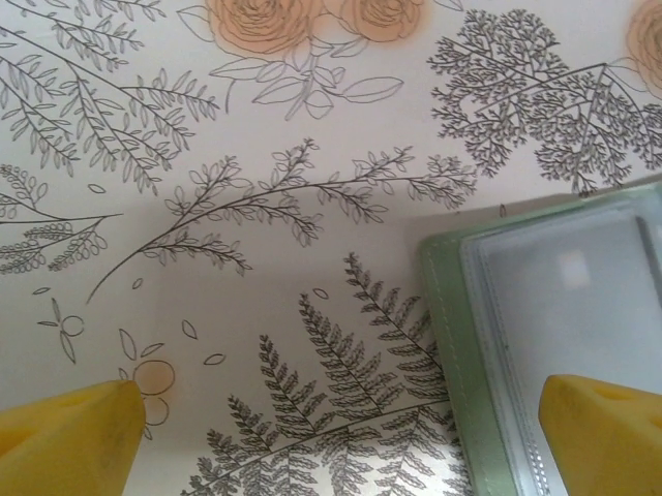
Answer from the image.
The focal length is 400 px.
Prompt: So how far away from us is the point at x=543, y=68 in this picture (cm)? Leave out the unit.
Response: 13.8

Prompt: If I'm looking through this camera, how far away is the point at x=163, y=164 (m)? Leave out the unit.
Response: 0.131

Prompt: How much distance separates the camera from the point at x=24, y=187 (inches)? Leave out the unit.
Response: 5.1

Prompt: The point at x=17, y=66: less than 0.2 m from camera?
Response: Yes.

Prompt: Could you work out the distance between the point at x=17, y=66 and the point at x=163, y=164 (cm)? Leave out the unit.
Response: 6.0

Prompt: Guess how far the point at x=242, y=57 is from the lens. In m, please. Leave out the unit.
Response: 0.135

